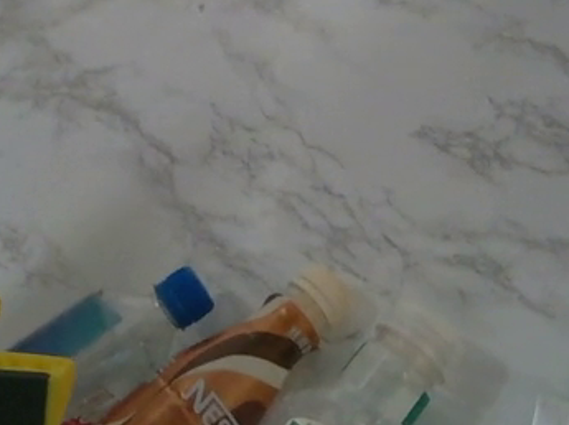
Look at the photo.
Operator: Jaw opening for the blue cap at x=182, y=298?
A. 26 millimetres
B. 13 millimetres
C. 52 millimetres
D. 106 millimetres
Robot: A.
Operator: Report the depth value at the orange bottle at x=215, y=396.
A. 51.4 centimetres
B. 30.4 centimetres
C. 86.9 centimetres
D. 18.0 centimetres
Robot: B.
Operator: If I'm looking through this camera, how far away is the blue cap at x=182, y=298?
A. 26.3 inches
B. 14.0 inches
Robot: B.
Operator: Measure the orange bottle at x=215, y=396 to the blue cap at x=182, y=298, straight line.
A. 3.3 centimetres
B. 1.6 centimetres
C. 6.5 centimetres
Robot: C.
